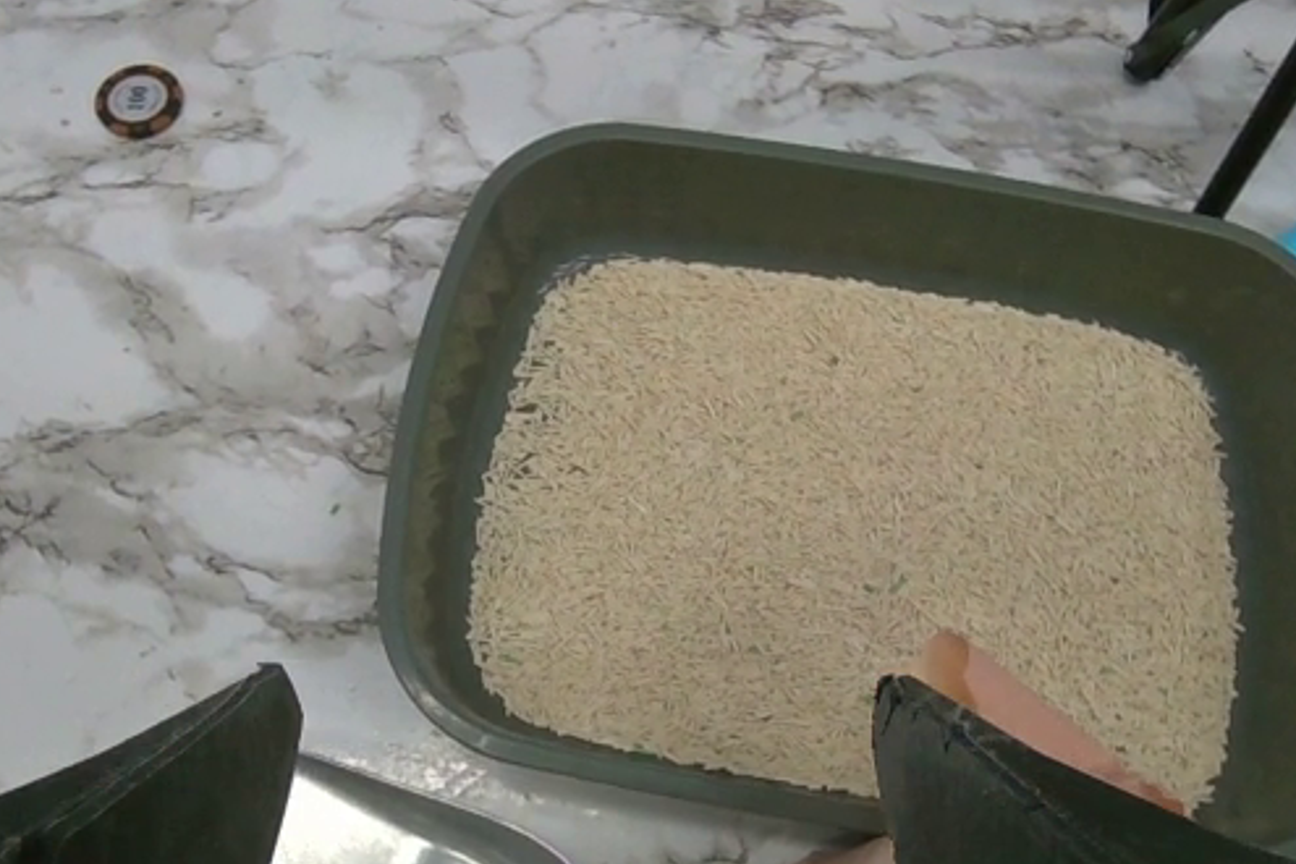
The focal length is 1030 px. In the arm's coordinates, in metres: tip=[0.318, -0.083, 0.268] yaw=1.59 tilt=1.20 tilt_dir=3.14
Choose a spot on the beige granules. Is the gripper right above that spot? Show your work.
Beige granules: at (854, 506)
Where the gripper would land: (572, 834)
Error right in the picture ≈ 0.114 m
Error up in the picture ≈ 0.130 m
Picture right, in the arm's axes = (cos(yaw), sin(yaw)) = (cos(1.59), sin(1.59)) = (-0.019, 1.000)
Picture up, in the arm's axes = (-sin(yaw), cos(yaw)) = (-1.000, -0.019)
Move = error right · picture right + error up · picture up = 0.114 · (-0.019, 1.000) + 0.130 · (-1.000, -0.019) = (-0.132, 0.112) m
Goal = tip + move = (0.318, -0.083) + (-0.132, 0.112) = (0.186, 0.029) m
Distance to move = √((-0.132)² + 0.112²) = 0.173 m
Lined up (within 0.02 m)? 0.173 ≥ 0.02, so no
